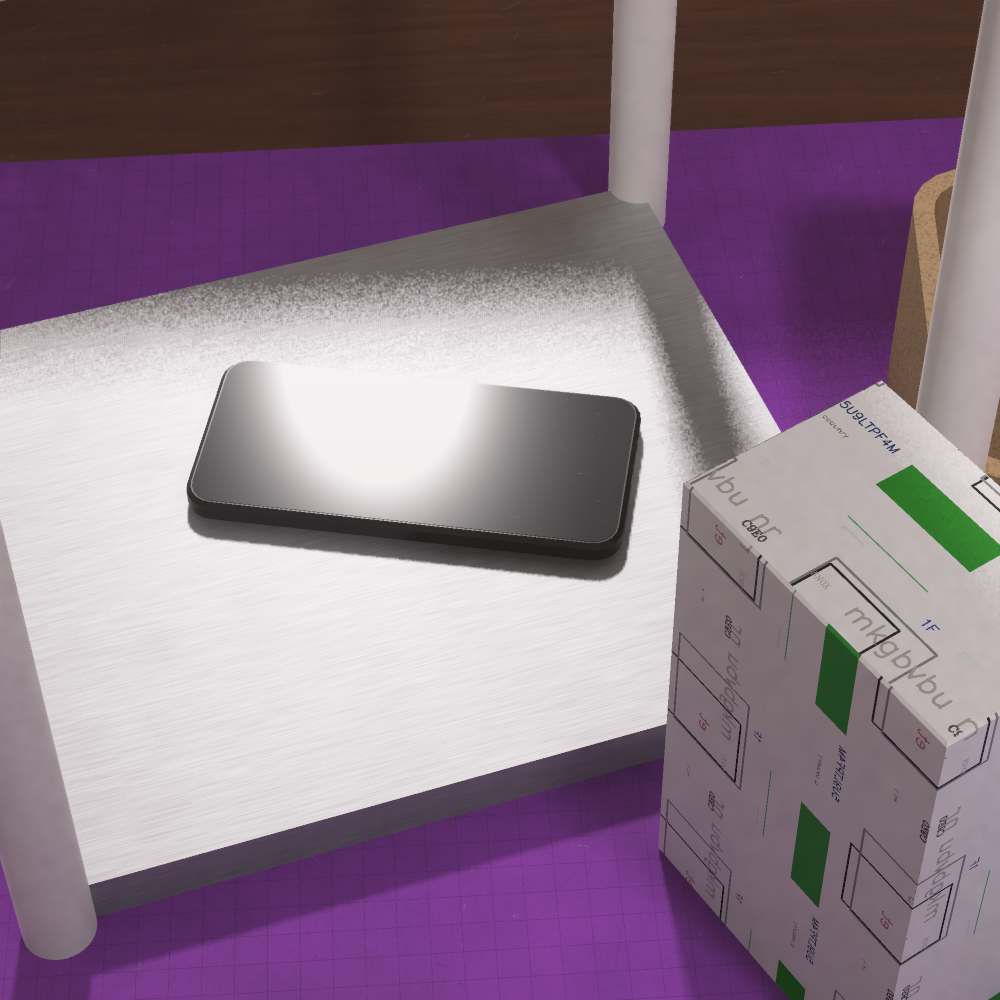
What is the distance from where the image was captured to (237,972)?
0.683 meters

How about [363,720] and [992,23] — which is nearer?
[992,23]

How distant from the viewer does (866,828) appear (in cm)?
58.9

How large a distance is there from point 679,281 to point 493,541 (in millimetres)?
142

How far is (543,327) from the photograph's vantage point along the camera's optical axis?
2.744 ft

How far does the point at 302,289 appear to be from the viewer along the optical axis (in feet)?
2.790

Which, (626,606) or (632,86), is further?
(632,86)

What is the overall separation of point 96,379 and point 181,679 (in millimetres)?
136

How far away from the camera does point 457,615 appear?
2.459ft

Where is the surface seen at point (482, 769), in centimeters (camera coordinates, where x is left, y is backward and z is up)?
(0.5, -71.0, -7.9)

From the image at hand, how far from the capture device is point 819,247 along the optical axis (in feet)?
2.913

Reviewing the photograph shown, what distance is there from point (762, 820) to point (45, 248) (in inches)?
15.31

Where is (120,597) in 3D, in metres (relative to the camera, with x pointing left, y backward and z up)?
(0.119, -0.756, -0.030)

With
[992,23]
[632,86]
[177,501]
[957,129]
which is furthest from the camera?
[957,129]

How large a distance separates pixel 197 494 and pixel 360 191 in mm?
185

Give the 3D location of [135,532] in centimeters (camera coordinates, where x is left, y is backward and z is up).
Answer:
(11.7, -77.4, -1.0)

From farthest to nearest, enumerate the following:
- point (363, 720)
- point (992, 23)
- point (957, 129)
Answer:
point (957, 129)
point (363, 720)
point (992, 23)

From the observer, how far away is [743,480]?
1.946 ft

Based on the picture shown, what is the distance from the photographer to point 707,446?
0.797 meters

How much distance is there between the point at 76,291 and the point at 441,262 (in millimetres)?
134

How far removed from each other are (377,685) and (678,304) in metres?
0.195

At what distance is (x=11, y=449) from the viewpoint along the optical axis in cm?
79.9

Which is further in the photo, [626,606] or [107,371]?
[107,371]
